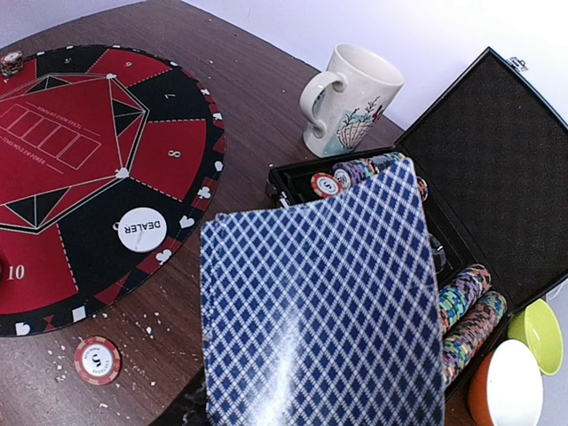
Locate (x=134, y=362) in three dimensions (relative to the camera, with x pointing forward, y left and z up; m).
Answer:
(0.195, 0.121, -0.120)

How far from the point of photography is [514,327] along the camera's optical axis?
290 millimetres

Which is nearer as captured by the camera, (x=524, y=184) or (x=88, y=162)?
(x=88, y=162)

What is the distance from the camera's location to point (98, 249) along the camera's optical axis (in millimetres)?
234

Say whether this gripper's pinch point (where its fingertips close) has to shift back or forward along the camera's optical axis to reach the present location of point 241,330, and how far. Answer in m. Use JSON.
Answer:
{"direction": "back", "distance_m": 0.018}

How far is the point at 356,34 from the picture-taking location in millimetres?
482

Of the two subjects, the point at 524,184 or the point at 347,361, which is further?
the point at 524,184

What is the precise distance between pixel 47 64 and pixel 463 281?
67.9 cm

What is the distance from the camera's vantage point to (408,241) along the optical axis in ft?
0.227

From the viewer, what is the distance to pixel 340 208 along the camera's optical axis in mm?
81

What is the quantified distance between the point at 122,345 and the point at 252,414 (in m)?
0.194

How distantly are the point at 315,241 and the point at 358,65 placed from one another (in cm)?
34.1

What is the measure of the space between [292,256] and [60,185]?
29.7 cm

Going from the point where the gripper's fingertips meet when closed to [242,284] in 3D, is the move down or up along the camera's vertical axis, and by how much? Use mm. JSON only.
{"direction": "up", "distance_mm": 34}

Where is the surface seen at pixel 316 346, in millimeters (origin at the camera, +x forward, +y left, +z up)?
(67, -7, -33)

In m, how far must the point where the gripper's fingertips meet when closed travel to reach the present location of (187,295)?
0.176

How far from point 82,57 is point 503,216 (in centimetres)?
68.1

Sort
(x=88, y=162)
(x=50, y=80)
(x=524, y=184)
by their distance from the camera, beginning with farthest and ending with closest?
1. (x=50, y=80)
2. (x=524, y=184)
3. (x=88, y=162)

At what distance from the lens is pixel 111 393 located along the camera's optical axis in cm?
17.4

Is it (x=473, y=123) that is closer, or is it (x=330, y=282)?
(x=330, y=282)

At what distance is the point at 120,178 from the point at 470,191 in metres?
0.424

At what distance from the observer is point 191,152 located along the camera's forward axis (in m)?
0.332

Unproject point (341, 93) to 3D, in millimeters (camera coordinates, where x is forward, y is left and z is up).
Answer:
(313, -59, 129)

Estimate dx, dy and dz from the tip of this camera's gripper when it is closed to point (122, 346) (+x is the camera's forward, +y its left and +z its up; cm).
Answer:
(10.7, 13.4, -5.4)

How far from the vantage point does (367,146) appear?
0.451 m

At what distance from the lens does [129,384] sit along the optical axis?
18.4cm

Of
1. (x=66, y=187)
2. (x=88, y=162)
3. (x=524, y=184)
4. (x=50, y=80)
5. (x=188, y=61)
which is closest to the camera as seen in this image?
(x=66, y=187)
